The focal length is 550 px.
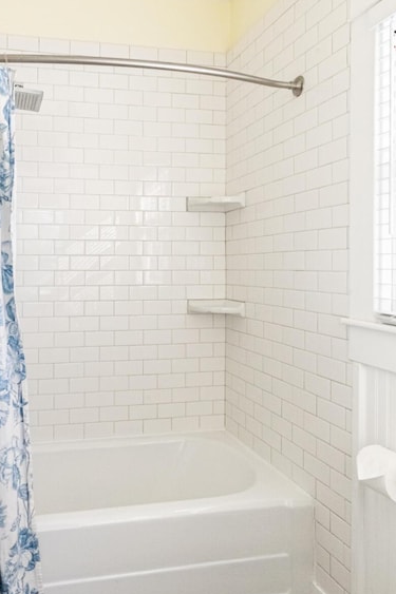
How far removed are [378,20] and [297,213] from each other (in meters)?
0.78

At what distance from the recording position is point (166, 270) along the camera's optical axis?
2955mm

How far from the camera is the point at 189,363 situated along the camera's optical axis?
302 cm

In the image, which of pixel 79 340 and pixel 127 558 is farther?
pixel 79 340

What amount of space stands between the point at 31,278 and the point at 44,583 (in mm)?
1407

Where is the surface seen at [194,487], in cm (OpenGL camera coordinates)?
(-2, -98, -286)

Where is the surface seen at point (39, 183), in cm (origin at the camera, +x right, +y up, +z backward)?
(-81, 58, -270)

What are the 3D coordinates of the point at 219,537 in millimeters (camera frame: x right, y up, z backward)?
(74, -906, -2111)

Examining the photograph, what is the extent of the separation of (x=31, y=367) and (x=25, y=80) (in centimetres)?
146

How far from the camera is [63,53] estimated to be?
272 centimetres

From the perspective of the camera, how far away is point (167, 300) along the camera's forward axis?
2.96m

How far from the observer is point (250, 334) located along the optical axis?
2.79 metres

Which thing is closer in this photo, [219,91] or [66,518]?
[66,518]

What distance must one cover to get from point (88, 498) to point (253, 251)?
148 centimetres

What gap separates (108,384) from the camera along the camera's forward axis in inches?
113

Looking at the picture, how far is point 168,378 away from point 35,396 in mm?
712

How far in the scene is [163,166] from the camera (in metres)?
2.92

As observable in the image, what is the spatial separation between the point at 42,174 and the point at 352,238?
1578 millimetres

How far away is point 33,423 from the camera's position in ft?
9.03

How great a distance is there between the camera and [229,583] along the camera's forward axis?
6.99 ft
